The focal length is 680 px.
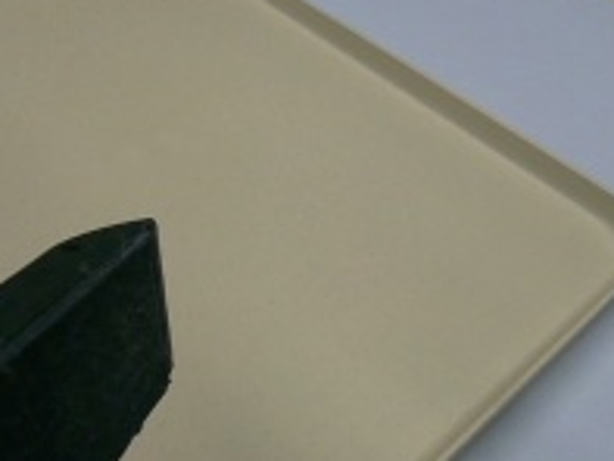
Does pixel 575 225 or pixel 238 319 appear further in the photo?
pixel 575 225

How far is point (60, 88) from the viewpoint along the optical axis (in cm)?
33.3

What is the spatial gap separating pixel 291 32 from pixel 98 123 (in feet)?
0.412

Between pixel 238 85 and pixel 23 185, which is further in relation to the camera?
pixel 238 85

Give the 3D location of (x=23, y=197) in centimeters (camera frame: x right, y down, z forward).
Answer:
(-10.5, -1.3, 27.9)

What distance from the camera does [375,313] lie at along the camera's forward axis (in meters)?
0.243

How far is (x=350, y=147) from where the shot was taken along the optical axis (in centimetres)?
31.1

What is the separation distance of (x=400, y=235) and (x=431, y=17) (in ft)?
0.680

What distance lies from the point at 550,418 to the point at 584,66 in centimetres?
25.3

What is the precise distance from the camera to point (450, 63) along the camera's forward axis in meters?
0.378

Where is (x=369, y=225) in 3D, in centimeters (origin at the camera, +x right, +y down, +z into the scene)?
(2.6, -0.2, 27.4)

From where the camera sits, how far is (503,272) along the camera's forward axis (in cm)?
25.8

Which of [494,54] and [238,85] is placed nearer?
[238,85]

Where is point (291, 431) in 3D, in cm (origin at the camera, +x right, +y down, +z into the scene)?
(-0.4, 6.0, 20.9)

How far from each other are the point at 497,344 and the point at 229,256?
103 mm

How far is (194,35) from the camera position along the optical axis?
14.86 inches

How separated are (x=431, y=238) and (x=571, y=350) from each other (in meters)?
0.071

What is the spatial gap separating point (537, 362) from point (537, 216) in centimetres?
8.6

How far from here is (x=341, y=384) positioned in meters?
0.221

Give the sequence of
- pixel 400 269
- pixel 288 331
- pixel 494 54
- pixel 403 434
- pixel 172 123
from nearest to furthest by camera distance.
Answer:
pixel 403 434
pixel 288 331
pixel 400 269
pixel 172 123
pixel 494 54

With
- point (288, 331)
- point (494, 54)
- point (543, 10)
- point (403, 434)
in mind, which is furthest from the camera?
point (543, 10)

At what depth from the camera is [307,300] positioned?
246 millimetres

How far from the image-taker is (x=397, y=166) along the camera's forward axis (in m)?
0.302
